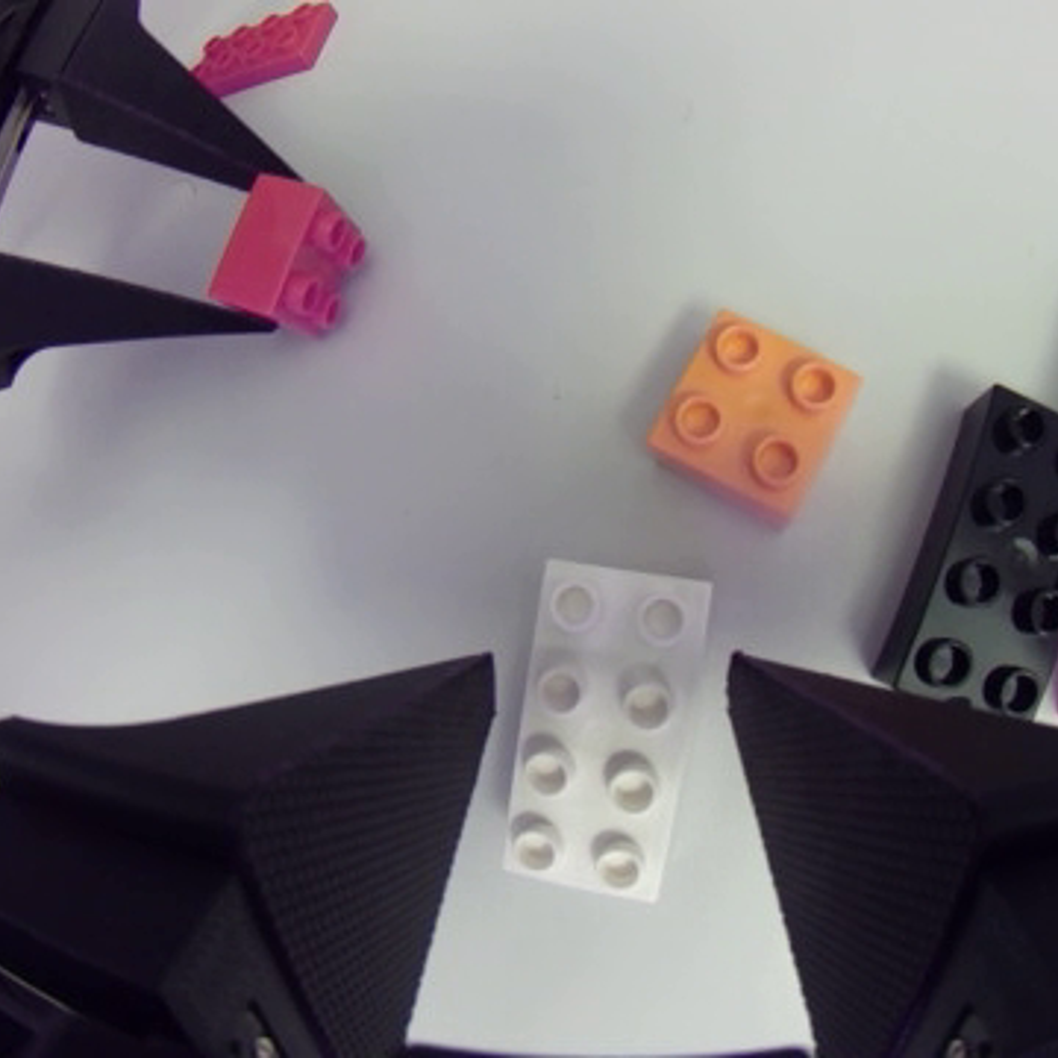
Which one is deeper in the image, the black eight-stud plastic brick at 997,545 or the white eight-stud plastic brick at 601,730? The white eight-stud plastic brick.
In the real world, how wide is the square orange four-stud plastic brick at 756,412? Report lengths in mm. Approximately 31 mm.
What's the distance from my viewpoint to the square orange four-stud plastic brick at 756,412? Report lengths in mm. Approximately 122 mm.
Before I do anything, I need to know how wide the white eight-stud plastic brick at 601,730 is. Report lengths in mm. Approximately 37 mm.
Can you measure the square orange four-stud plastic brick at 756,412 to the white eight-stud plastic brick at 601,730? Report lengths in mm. Approximately 74 mm.
